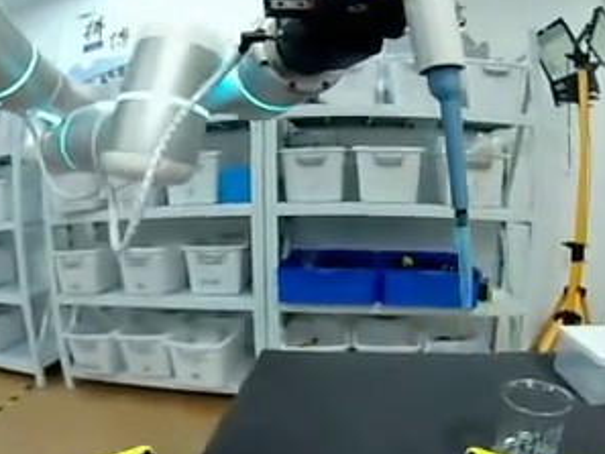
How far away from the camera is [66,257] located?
1927mm

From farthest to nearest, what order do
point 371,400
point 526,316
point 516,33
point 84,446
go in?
point 516,33 → point 526,316 → point 84,446 → point 371,400

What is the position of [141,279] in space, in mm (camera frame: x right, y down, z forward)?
(-765, 231, 1935)

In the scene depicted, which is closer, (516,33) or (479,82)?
(479,82)

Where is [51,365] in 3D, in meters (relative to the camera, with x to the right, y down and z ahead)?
(-1.614, 0.814, 2.307)

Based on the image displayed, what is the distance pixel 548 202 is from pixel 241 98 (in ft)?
7.118

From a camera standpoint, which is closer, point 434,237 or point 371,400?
point 371,400

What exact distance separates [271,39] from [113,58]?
256.4cm

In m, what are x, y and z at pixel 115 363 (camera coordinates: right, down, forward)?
(-0.960, 0.659, 1.955)

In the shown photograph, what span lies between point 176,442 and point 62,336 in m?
0.947

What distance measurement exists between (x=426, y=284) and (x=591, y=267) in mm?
1213

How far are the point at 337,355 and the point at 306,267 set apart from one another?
1191 millimetres

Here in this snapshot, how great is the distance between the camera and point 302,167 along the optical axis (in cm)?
181.7

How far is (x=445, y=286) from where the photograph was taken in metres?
1.665

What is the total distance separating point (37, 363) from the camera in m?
2.046

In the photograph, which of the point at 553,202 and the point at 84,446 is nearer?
the point at 84,446

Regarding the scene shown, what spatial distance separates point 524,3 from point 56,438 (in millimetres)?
3355

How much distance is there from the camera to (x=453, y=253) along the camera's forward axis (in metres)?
2.219

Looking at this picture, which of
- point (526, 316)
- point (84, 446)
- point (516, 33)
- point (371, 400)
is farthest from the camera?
point (516, 33)

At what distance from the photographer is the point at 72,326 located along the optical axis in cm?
212.4

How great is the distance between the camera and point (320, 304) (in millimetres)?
1762

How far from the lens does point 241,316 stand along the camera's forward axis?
84.05 inches

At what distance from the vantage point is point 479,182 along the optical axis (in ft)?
5.510
